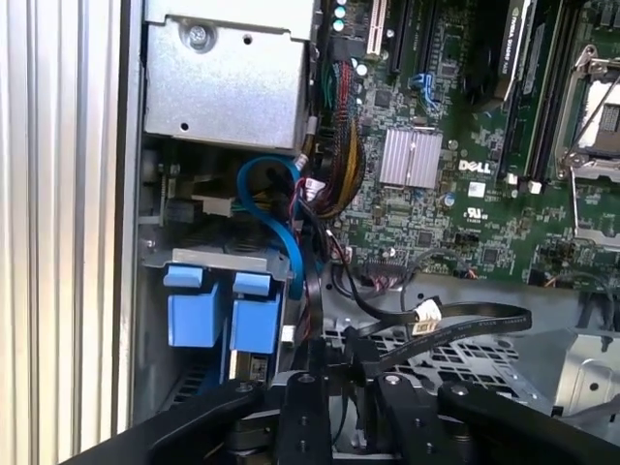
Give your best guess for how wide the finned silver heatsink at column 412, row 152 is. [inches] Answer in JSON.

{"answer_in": 1.6}

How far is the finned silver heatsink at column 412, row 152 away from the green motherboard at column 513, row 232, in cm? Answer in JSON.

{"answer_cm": 11.2}

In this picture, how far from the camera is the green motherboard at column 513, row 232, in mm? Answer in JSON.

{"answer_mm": 316}

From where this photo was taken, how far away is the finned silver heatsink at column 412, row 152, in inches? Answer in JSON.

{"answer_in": 11.5}

